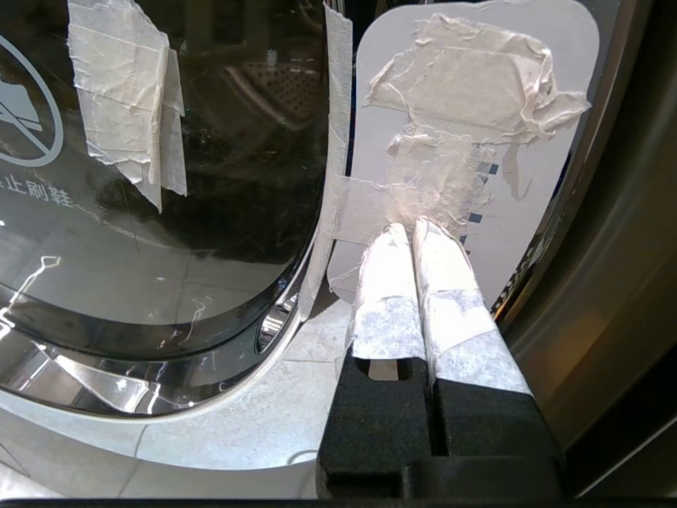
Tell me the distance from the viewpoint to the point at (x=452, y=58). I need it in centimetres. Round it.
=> About 13cm.
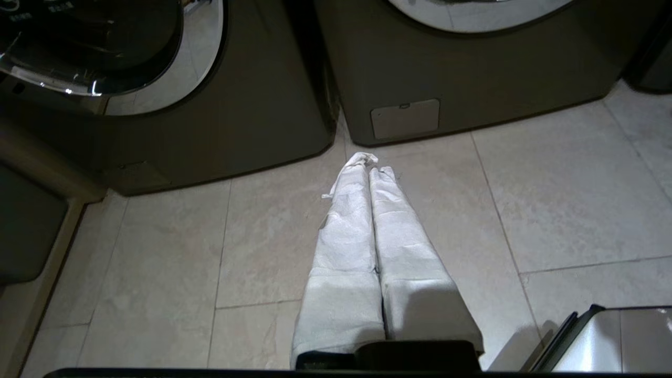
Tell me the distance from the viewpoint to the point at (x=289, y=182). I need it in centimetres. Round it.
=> About 94cm.
